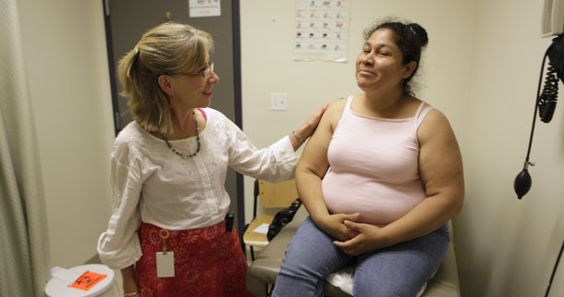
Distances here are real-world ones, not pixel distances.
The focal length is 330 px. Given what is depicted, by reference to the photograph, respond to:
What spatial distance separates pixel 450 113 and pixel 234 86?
1.48 m

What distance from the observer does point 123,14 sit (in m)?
2.39

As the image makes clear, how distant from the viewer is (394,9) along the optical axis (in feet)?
6.82

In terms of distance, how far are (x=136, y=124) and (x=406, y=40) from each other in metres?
0.97

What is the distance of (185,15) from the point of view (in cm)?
230

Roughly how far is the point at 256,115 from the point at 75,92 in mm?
1274

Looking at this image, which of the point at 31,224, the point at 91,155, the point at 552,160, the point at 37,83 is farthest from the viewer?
the point at 91,155

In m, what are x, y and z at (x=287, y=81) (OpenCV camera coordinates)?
(0.04, -0.46, 2.28)

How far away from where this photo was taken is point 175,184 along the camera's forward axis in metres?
1.10

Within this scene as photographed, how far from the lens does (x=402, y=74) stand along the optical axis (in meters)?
1.18

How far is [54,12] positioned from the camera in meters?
2.09

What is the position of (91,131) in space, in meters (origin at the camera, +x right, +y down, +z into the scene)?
(-1.43, -0.13, 2.46)

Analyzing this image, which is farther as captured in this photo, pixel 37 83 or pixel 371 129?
pixel 37 83

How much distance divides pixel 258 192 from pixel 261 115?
561 mm

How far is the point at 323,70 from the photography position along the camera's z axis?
2219mm

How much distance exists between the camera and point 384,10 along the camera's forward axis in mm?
2088

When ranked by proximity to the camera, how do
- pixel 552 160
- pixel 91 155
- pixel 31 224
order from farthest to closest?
1. pixel 91 155
2. pixel 31 224
3. pixel 552 160

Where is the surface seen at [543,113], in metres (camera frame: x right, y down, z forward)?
(0.79, -0.11, 0.99)

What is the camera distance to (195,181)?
113 cm

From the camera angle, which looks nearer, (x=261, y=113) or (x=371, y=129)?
(x=371, y=129)

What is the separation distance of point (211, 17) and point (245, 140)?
1.29 m

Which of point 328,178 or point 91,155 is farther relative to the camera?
point 91,155

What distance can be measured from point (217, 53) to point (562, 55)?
1935 mm
